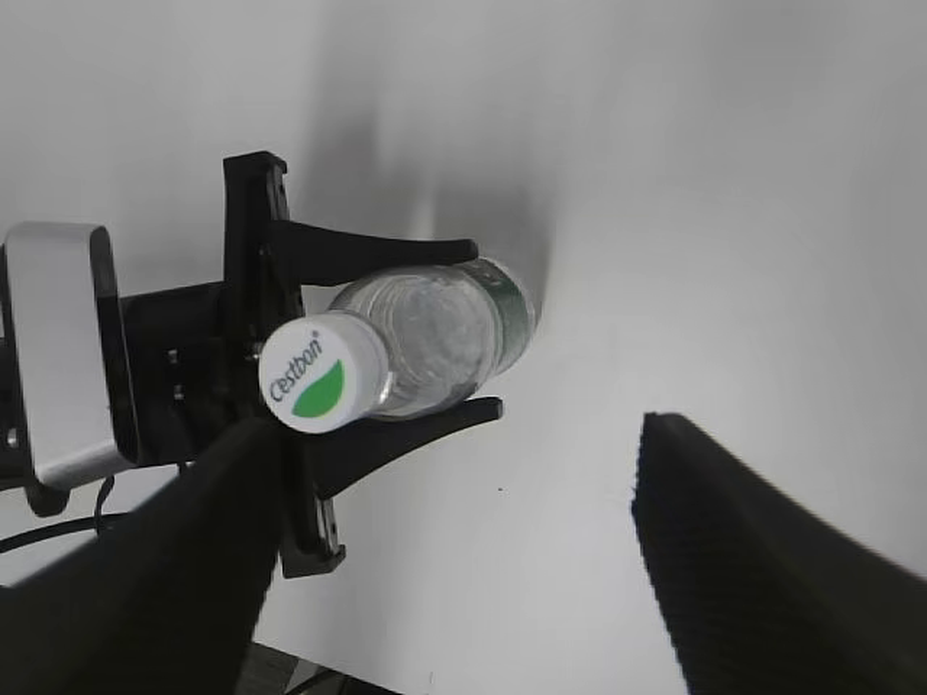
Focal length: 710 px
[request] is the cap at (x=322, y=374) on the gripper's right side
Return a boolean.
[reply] false
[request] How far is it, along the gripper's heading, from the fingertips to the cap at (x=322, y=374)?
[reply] approximately 0.070 metres
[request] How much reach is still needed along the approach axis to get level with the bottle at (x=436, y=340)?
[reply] approximately 0.118 metres
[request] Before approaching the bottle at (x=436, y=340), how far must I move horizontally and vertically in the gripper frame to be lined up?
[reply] 0.006 metres to the left, 0.033 metres down
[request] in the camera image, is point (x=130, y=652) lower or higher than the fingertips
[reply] lower
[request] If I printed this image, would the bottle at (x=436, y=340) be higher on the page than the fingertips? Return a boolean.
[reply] true
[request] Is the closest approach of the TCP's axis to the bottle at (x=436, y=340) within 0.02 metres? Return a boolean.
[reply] false
